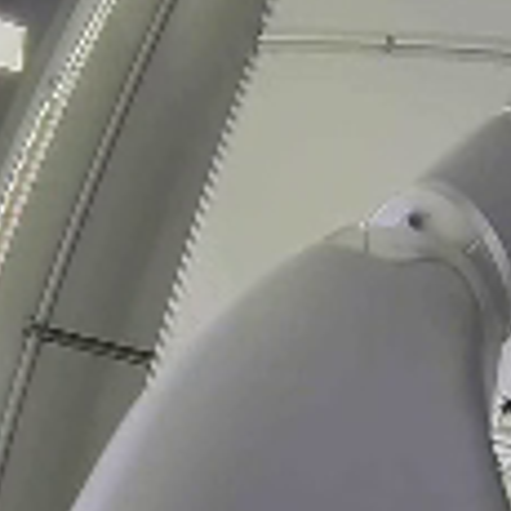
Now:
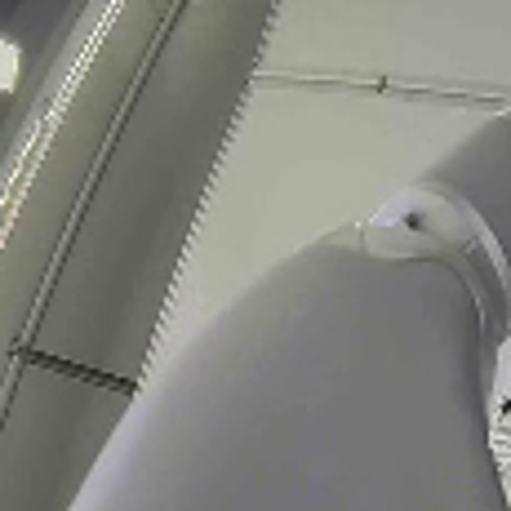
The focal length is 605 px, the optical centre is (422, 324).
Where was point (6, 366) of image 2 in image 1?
[23, 344]
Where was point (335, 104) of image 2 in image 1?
[344, 64]
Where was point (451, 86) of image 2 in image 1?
[459, 41]
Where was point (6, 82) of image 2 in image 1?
[13, 62]
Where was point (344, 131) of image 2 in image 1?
[354, 90]
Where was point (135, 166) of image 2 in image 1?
[145, 139]
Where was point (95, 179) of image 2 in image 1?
[105, 155]
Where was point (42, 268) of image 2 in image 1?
[55, 246]
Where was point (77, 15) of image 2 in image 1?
out of view
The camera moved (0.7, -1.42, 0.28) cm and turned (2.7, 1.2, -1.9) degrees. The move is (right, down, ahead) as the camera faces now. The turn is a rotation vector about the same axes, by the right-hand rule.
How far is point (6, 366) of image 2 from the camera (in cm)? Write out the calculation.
In image 1: (23, 344)
Lens distortion: too large to triangulate
Depth ≈ 152.6 cm
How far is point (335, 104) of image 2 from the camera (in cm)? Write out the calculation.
In image 1: (344, 64)
Lens distortion: too large to triangulate
Depth ≈ 122.9 cm
